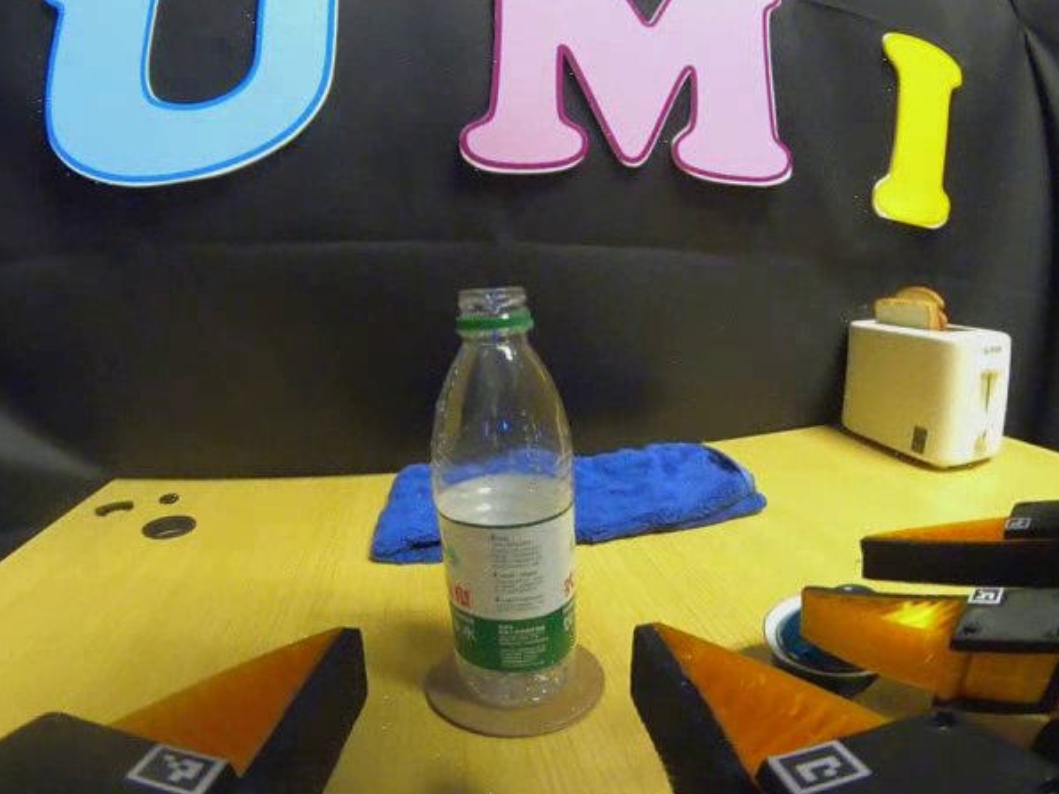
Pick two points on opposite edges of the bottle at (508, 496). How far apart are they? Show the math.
Actual span ≈ 5.3 cm
Edge pixels: (434, 500), (573, 494)
Span in the image = √((573 − 434)² + (500 − 494)²) = 139 px
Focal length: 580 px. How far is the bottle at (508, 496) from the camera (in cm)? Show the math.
Depth = focal length × actual span / span in the image = 580 × 5.3 / 139 = 22.1 cm
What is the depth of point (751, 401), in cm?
60.4
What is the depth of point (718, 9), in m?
0.43
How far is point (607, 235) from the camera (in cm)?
50.2
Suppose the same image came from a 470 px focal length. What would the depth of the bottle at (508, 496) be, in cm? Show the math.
Depth = focal length × actual span / span in the image = 470 × 5.3 / 139 = 17.9 cm
